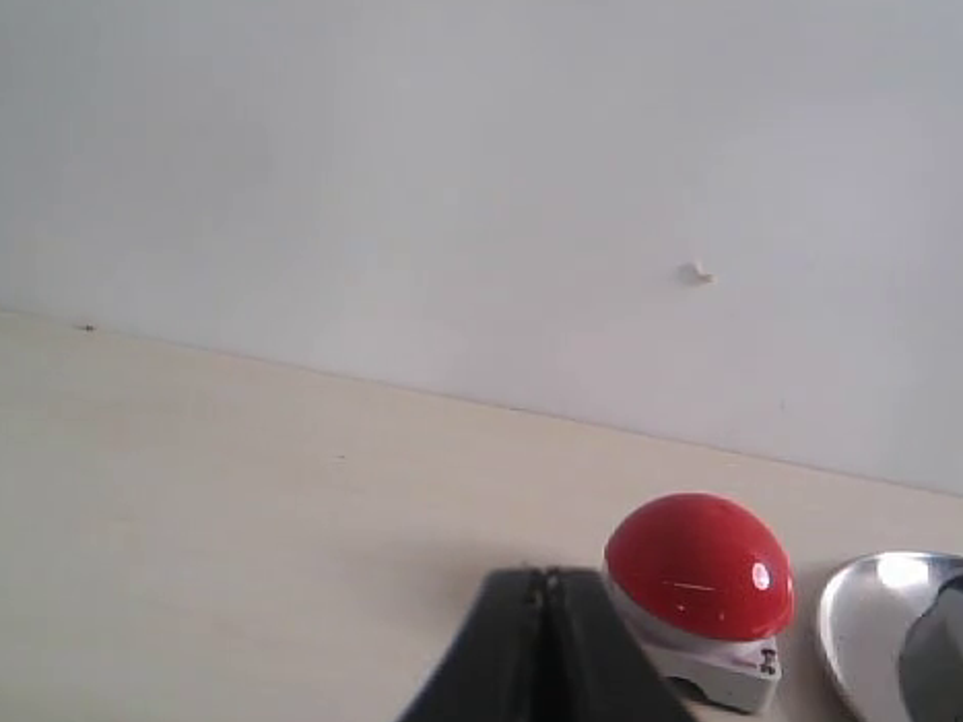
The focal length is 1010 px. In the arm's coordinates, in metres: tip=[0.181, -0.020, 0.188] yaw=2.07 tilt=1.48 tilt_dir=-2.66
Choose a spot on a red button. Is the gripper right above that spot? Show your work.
Red button: pixel (700, 566)
Where the gripper would land: below the image
Gap right in the image ≈ 0.110 m
Gap up in the image ≈ 0.270 m
Image right, in the arm's axes = (cos(yaw), sin(yaw)) = (cos(2.07), sin(2.07)) = (-0.479, 0.878)
Image up, in the arm's axes = (-sin(yaw), cos(yaw)) = (-0.878, -0.479)
Move = gap right × image right + gap up × image up = 0.110 × (-0.479, 0.878) + 0.270 × (-0.878, -0.479) = (-0.290, -0.033) m
Goal = tip + move = (0.181, -0.020) + (-0.290, -0.033) = (-0.109, -0.053) m
Distance to move = √((-0.290)² + (-0.033)²) = 0.292 m
Lined up (within 0.02 m)? 0.292 ≥ 0.02, so no
